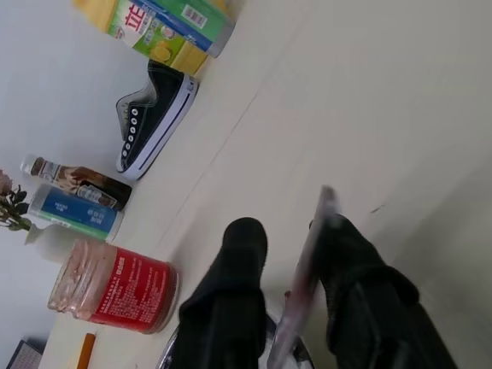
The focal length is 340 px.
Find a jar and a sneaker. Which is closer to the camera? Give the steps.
Jar: at (110, 285), depth ≈ 24.3 cm
Sneaker: at (150, 113), depth ≈ 54.2 cm
Depths: 24.3 < 54.2
Answer: jar
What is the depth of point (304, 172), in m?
0.181
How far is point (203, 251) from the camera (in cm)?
25.6
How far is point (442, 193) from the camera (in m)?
0.108
